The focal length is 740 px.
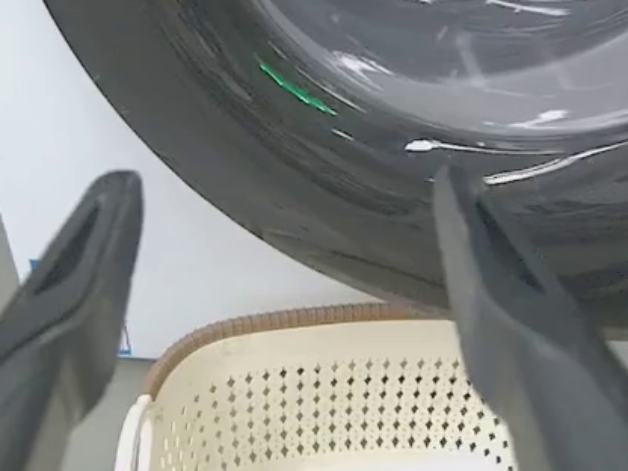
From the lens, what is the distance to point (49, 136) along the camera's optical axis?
492 millimetres

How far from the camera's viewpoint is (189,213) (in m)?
0.530

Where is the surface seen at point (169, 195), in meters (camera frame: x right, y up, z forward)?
(-0.102, 0.028, 0.520)

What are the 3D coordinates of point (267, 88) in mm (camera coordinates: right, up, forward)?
(-27, 86, 424)

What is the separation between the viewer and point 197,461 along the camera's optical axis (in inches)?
22.53

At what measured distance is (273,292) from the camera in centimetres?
58.0

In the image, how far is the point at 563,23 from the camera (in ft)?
1.446

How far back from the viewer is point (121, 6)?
0.393 metres

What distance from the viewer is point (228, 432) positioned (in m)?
0.575

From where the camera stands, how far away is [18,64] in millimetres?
454

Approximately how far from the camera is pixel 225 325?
51.6 cm

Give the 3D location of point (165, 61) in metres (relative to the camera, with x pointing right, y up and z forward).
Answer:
(-0.085, 0.099, 0.409)
